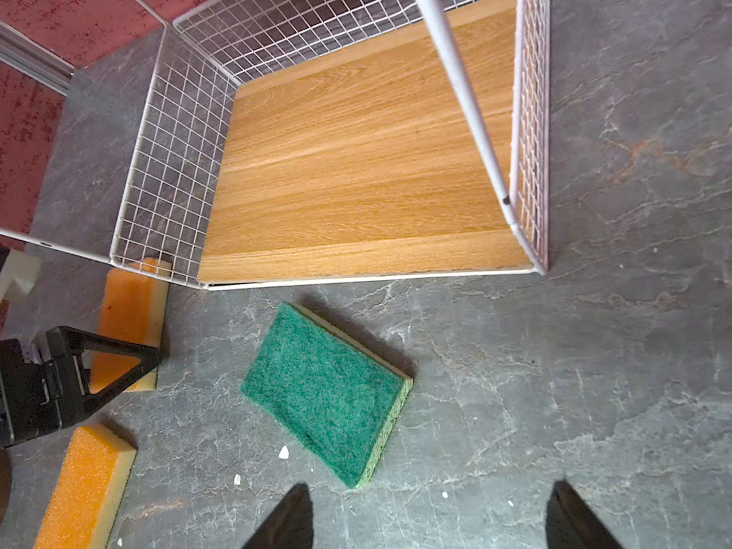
Input: How far away from the viewer does the orange sponge @ column 81, row 513 sit? I need it in cm.
Output: 33.3
Input: Can you estimate how wide the green sponge @ column 333, row 391 actually is? I need it in cm.
Output: 7.1
